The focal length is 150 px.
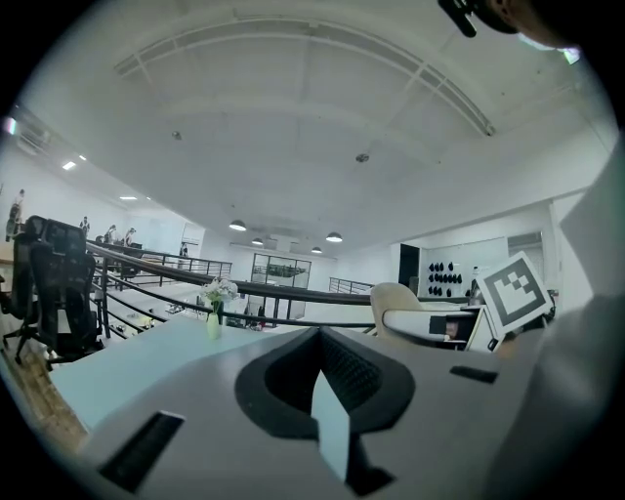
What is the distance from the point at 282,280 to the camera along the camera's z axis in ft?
23.706

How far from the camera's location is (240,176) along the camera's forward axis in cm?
328.8

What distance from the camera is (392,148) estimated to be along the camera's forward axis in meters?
2.155

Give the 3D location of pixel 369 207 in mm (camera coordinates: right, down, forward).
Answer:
(1642, -1296, 4085)

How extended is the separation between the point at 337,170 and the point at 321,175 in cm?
38.8

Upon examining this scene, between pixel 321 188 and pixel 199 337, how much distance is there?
3.769 metres

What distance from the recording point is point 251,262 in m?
6.888

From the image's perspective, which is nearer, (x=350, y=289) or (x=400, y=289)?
(x=400, y=289)

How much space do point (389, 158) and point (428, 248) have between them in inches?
124.26

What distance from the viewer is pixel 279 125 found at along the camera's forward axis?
2029 mm

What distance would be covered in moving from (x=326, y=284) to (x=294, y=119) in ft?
23.131

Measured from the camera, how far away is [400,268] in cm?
388.1

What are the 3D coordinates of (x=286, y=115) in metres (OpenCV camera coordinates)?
(-0.432, -2.176, 1.846)

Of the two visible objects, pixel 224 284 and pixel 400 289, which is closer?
pixel 400 289

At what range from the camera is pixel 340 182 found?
10.784 ft

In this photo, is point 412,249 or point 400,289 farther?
point 412,249

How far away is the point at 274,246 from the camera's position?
6.495 m

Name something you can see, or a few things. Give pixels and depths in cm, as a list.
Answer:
- beige chair (395, 298): 20.6 cm
